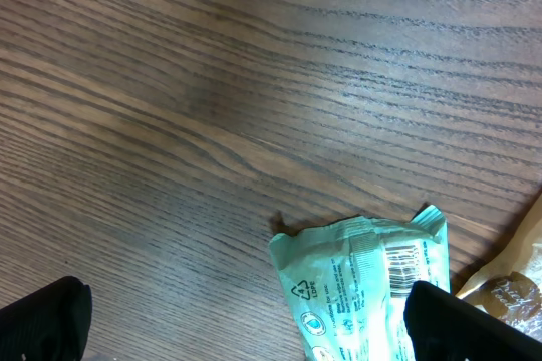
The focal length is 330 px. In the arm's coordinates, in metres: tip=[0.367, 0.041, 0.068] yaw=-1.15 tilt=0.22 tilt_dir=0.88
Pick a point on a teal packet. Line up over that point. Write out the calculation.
Teal packet: at (351, 264)
Going straight down, the gripper lands at: (254, 210)
Offset right in the picture ≈ 0.046 m
Offset up in the picture ≈ -0.016 m
Picture right, in the arm's axes = (cos(yaw), sin(yaw)) = (cos(-1.15), sin(-1.15)) = (0.408, -0.913)
Picture up, in the arm's axes = (-sin(yaw), cos(yaw)) = (0.913, 0.408)
Move = offset right · picture right + offset up · picture up = 0.046 · (0.408, -0.913) + (-0.016) · (0.913, 0.408) = (0.004, -0.049) m
Target = tip + move = (0.367, 0.041) + (0.004, -0.049) = (0.371, -0.008) m
Length of the move = √(0.004² + (-0.049)²) = 0.049 m
Lined up already (within 0.02 m)? 0.049 ≥ 0.02, so no
